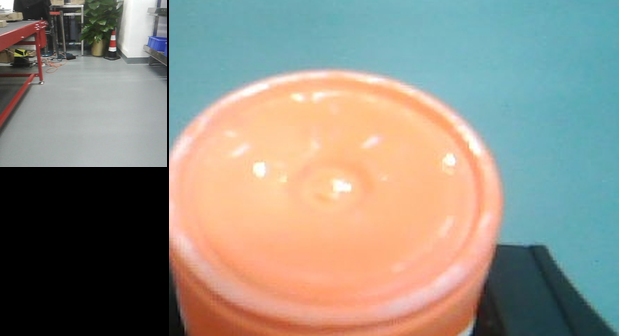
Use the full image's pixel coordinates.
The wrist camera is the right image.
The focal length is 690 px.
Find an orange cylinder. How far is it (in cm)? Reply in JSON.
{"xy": [330, 254], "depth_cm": 10.0}
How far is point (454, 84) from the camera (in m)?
1.554
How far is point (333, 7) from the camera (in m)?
1.689
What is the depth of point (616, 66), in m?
1.628
